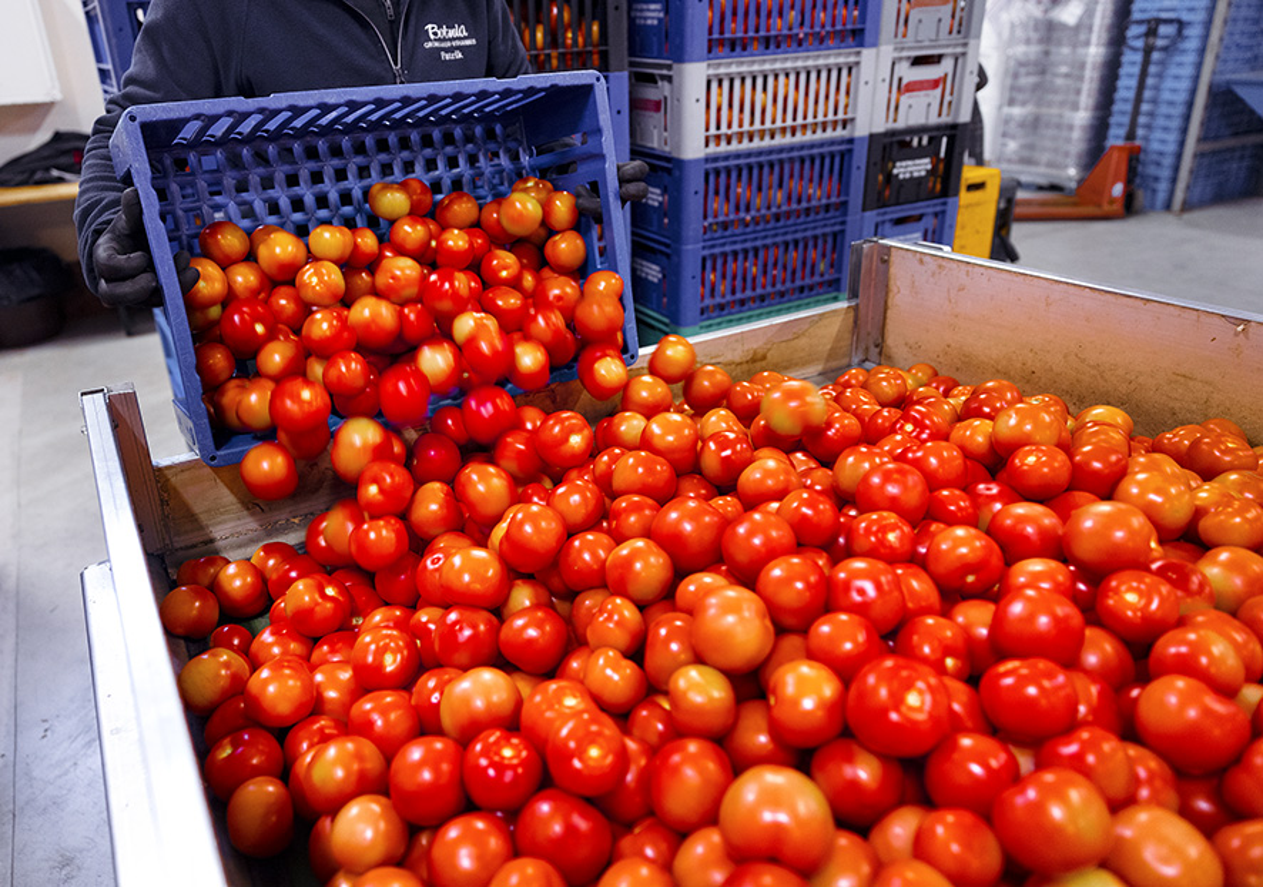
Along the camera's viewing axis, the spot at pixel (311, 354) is 1.297m out.
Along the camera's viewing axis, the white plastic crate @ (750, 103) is 2.186m out.
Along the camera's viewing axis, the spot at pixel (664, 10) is 2.102m out.
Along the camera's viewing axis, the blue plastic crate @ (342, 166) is 1.368m out.
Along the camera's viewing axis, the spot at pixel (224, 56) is 1.604m out.
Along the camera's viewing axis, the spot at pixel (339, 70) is 1.693m out.
